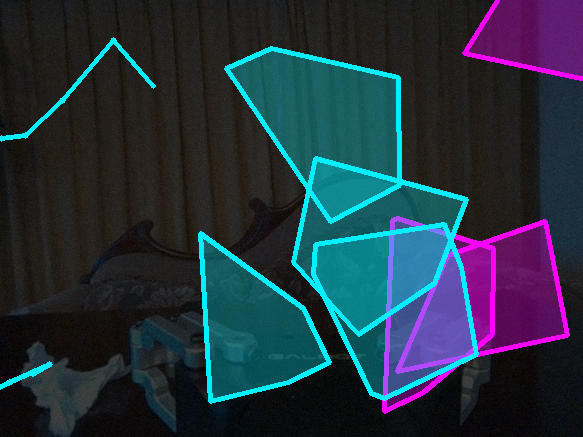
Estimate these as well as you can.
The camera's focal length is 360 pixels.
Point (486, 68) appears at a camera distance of 2.26 metres.
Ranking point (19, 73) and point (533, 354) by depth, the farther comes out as point (19, 73).
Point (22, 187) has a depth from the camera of 2.24 metres.
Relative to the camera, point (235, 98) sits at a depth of 2.22 metres.
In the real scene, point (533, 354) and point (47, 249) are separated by 2.59 metres, point to point.
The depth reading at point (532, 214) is 2.27 metres.
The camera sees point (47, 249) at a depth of 2.24 metres.
